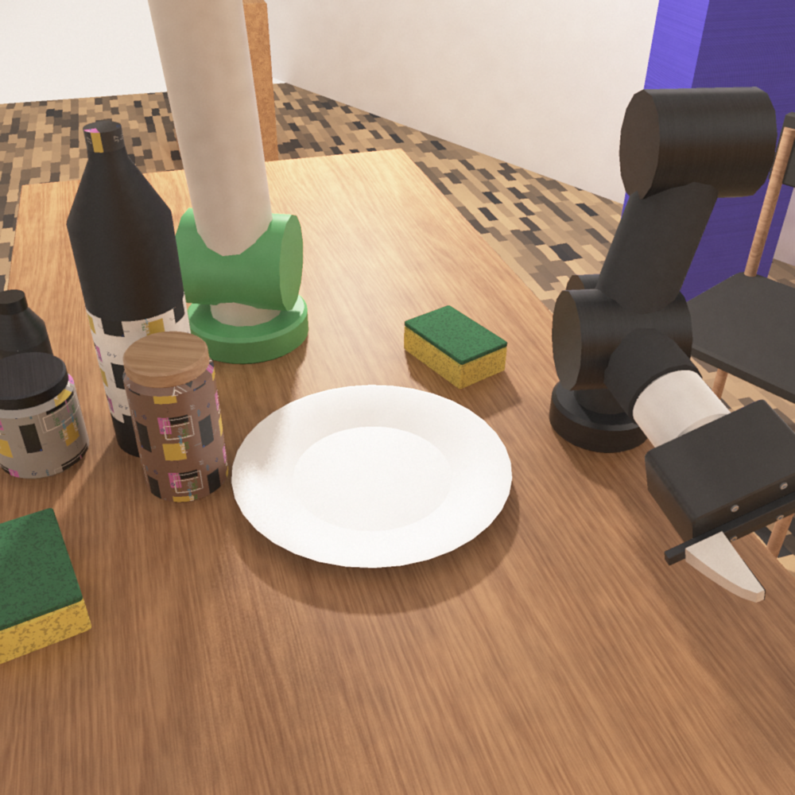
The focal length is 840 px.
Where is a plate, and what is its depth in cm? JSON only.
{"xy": [371, 476], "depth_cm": 80.0}
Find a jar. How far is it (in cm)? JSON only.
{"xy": [176, 415], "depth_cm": 71.1}
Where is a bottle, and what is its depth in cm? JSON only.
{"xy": [123, 263], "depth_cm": 70.4}
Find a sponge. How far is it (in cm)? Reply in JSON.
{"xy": [455, 346], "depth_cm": 92.7}
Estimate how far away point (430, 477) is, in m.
0.80
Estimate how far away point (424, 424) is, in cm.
86.0
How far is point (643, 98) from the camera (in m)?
0.61
